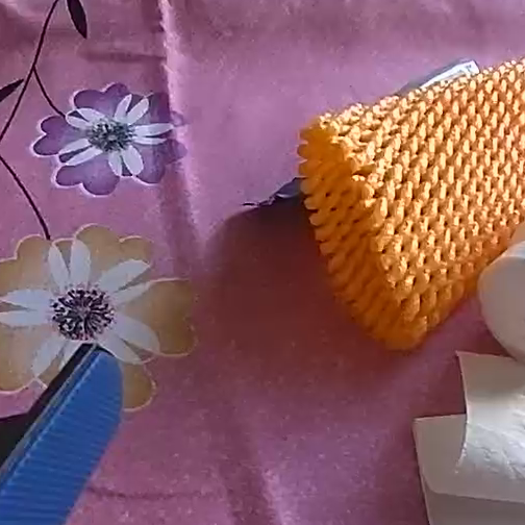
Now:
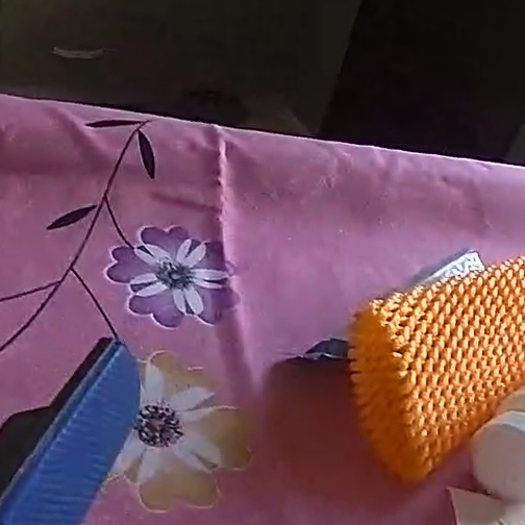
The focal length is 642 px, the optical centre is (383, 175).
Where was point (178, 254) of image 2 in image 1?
[116, 113]
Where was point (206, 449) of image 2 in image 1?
[140, 335]
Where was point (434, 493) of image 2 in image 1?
[437, 359]
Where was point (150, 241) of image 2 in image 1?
[84, 105]
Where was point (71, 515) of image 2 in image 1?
on the gripper
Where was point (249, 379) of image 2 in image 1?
[195, 242]
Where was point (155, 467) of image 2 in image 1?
hidden
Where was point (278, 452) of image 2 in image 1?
[231, 328]
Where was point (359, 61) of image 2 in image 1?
out of view
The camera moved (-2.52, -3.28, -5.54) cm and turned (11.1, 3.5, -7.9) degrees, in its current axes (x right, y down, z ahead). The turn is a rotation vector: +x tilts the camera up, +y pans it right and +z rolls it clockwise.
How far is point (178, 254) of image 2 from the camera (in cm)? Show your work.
In image 1: (116, 113)
Lens distortion: too large to triangulate
Estimated depth ≈ 30.0 cm
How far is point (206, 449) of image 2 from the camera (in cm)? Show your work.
In image 1: (140, 335)
Lens distortion: too large to triangulate
Estimated depth ≈ 21.6 cm
